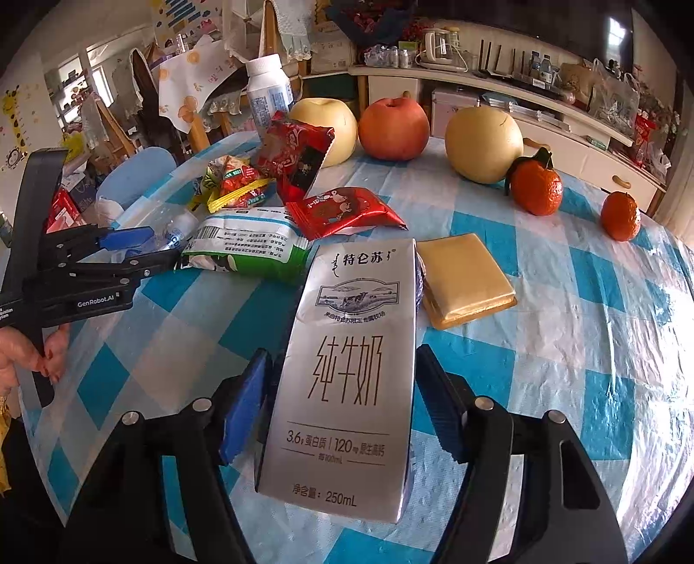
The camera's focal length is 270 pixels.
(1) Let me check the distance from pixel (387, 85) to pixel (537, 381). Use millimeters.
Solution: Roughly 1304 millimeters in a straight line.
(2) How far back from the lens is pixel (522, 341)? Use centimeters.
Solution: It's about 13 centimeters away.
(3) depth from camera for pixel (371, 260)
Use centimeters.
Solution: 13 centimeters, roughly.
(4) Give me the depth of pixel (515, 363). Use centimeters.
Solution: Maybe 12 centimeters.
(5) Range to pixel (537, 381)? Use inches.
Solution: About 4 inches.
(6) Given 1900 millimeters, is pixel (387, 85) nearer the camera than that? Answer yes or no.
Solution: Yes.
